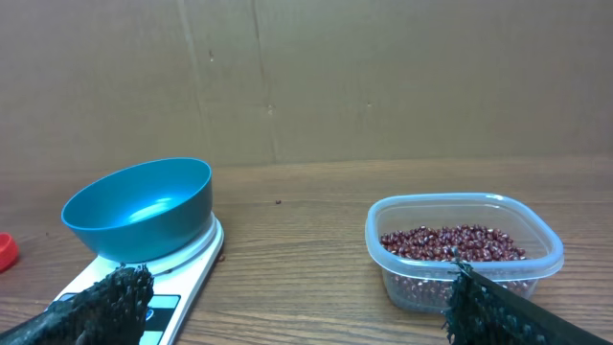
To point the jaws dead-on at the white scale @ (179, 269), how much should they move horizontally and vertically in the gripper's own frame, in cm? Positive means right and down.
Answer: -14.1, 17.5
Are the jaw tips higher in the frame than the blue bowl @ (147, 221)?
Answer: Nope.
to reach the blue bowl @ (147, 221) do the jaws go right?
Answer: Nope.
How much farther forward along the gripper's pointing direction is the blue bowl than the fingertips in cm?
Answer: 18.5
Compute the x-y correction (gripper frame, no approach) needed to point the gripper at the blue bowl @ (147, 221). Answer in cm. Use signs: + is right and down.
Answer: -15.5, 10.2
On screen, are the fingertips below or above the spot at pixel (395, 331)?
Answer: Above.
